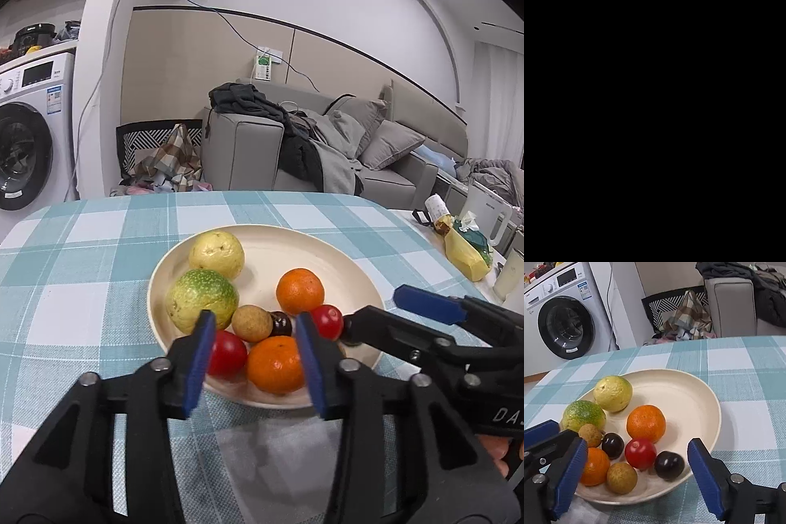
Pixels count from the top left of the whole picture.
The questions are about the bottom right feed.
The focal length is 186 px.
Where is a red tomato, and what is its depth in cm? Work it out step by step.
Position in the image: (640, 453)
Edge pixels: (624, 454), (656, 454)
Size in the image = 656 - 624 = 32 px
Actual size ≈ 2.8 cm
Depth = focal length * actual size / size in the image = 186 * 2.8 / 32 = 16.3 cm
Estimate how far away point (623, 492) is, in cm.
14.3
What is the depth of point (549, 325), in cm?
118.0
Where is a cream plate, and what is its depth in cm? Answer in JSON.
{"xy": [689, 393], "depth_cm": 22.6}
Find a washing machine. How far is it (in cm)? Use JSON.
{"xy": [565, 328], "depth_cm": 133.2}
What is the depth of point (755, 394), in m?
0.203
